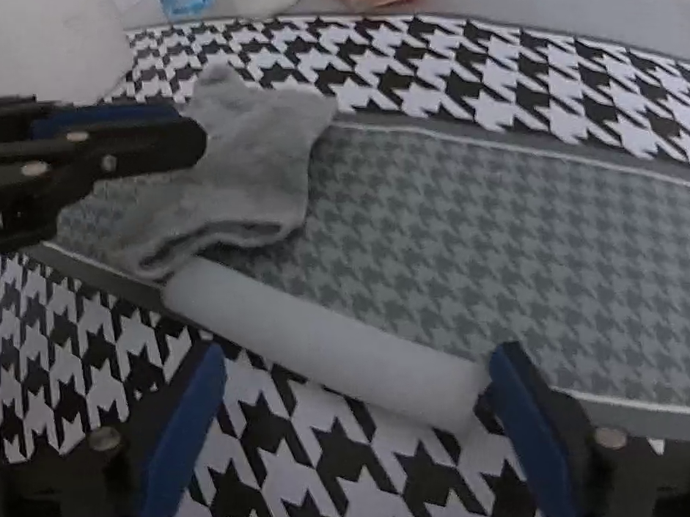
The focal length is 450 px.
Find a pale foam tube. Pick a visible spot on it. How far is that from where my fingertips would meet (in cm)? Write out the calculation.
Where the fingertips would meet: at (359, 353), depth: about 12.9 cm
Pale foam tube: at (393, 373), depth: about 11.7 cm
Ahead = object depth - fingertip depth = 11.7 - 12.9 = -1.2 cm
Right of the fingertips: about 0.9 cm
Down from the fingertips: about 0.3 cm
Total distance = sqrt(ahead^2 + right^2 + down^2) = sqrt((-1.2)^2 + 0.9^2 + 0.3^2) = 1.5 cm
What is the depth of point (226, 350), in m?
0.14
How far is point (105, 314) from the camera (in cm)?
15.3
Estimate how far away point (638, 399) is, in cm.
10.7
